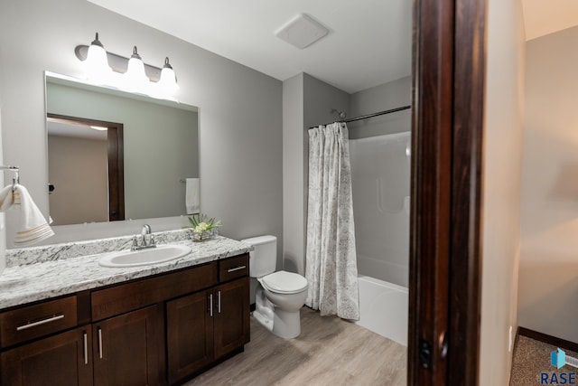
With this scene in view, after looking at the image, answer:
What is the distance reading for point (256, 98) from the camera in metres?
2.67

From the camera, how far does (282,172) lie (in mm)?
2959

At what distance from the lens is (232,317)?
1.87m

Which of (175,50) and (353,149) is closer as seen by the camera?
(175,50)

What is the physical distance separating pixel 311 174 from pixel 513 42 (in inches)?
71.0

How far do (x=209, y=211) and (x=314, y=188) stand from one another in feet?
3.56

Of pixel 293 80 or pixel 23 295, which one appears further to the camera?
pixel 293 80

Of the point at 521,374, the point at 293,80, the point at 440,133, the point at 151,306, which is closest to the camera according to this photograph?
the point at 440,133

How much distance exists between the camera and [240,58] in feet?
7.95

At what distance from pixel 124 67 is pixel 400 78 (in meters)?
2.70

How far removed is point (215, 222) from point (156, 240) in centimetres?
52

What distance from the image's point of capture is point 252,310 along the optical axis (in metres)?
2.60

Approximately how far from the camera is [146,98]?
1.98 m

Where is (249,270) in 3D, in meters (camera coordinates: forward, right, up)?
(2.18, -0.34, -0.67)

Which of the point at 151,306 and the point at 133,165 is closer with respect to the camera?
the point at 151,306

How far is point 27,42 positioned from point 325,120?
97.8 inches

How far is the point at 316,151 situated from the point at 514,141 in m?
1.60

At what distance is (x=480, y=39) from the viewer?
563 mm

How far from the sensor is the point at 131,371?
4.61 ft

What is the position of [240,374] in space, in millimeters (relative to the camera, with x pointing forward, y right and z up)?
(1755, -334, -1255)

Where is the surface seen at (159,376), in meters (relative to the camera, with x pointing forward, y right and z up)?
(1.52, -0.78, -1.10)

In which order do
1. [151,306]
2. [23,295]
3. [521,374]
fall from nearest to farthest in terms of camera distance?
1. [23,295]
2. [151,306]
3. [521,374]

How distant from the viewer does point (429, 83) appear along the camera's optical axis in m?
0.53
